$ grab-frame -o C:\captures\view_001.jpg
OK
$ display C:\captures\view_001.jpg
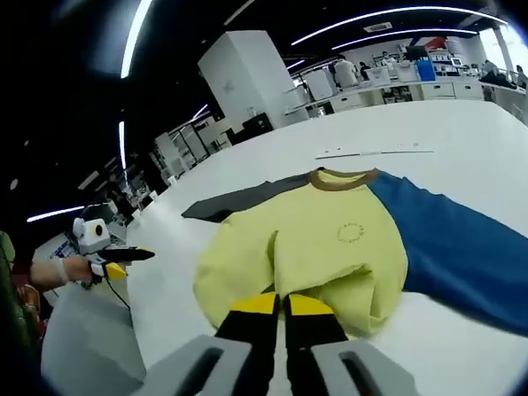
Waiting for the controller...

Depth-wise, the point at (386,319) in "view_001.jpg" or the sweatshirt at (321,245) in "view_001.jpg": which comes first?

The point at (386,319) in "view_001.jpg".

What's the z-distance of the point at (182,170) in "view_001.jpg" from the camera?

About 216.8 inches.

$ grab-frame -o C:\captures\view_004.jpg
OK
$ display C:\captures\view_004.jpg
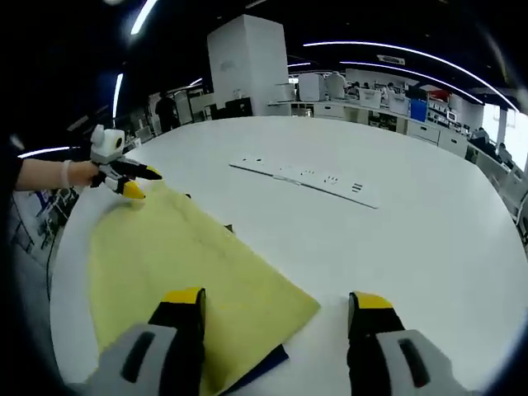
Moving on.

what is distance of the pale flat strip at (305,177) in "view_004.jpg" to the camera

About 10.9 inches.

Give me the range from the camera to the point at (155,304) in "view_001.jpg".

About 10.5 inches.

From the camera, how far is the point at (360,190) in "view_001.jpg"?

About 10.0 inches.

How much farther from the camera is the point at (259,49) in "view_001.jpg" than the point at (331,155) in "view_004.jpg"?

83.6 inches.

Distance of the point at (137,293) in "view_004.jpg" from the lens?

About 4.9 inches.

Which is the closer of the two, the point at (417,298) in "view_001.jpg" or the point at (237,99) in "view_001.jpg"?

The point at (417,298) in "view_001.jpg".

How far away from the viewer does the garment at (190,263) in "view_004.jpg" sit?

About 6.2 inches.

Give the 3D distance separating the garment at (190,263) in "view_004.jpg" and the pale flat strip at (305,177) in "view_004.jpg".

About 8.3 inches.

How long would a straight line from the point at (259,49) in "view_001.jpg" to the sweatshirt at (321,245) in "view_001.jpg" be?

About 137.3 inches.

